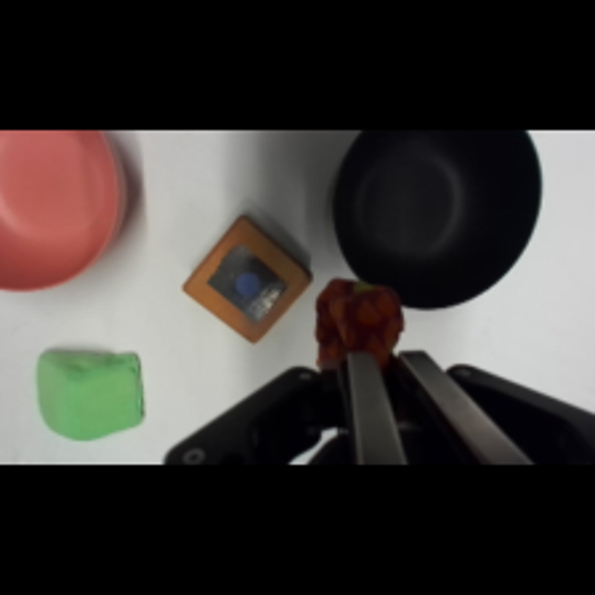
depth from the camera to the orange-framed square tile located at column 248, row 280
296 mm.

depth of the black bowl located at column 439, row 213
325 mm.

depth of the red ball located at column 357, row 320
128 mm.

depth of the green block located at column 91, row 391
315 mm.

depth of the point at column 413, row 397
103 mm.

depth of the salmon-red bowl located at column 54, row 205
303 mm.

